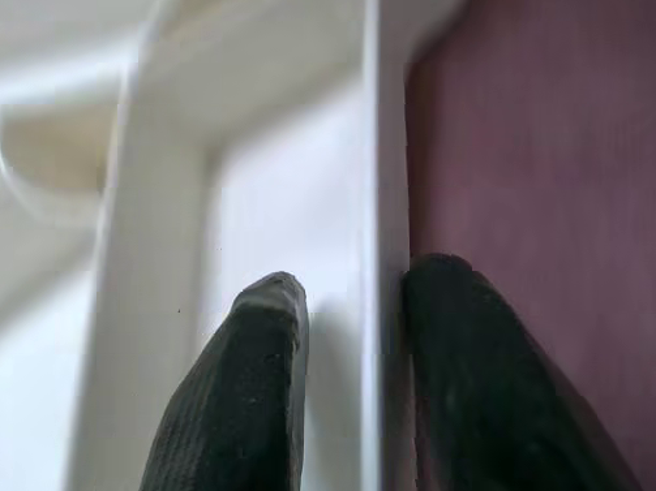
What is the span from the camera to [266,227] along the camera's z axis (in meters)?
0.135

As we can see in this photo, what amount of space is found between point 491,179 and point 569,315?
1.41 inches

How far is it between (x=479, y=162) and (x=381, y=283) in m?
0.054

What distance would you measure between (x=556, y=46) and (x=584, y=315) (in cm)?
6.1

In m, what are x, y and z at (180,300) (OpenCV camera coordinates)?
(-0.037, 0.014, 0.132)

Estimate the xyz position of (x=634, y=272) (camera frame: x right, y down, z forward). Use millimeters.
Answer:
(59, 5, 104)

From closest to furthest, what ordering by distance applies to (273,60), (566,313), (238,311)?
1. (238,311)
2. (566,313)
3. (273,60)

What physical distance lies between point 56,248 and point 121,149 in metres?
0.048

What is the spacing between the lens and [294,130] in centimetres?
13.9

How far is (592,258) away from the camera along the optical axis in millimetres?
108

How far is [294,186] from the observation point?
0.440 feet

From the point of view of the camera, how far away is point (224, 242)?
0.140 m

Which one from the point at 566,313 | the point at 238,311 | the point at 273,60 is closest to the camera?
the point at 238,311

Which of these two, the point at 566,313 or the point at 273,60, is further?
the point at 273,60

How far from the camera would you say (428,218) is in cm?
12.4

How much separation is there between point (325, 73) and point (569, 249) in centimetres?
7.0

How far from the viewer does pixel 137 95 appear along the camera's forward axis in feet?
0.427

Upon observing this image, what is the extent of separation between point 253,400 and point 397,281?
38mm

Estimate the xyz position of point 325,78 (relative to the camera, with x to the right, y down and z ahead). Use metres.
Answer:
(-0.001, -0.042, 0.133)

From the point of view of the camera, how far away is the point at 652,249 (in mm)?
104

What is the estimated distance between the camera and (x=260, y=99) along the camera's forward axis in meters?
0.140

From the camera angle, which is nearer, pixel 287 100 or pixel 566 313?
pixel 566 313

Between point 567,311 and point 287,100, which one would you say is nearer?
point 567,311
